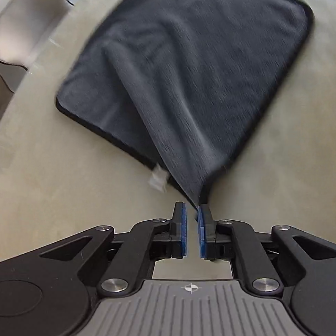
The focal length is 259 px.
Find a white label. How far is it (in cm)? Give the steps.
Pixel: (158, 180)
Edge pixels: (155, 189), (163, 168)
Apparent span = √((163 − 155)² + (189 − 168)²) = 22 px
Real span ≈ 1.9 cm
Distance = focal length × real span ÷ apparent span = 259 × 1.9 ÷ 22 = 22.4 cm
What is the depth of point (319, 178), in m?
0.154
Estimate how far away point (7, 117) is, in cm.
46.5
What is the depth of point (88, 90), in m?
0.319
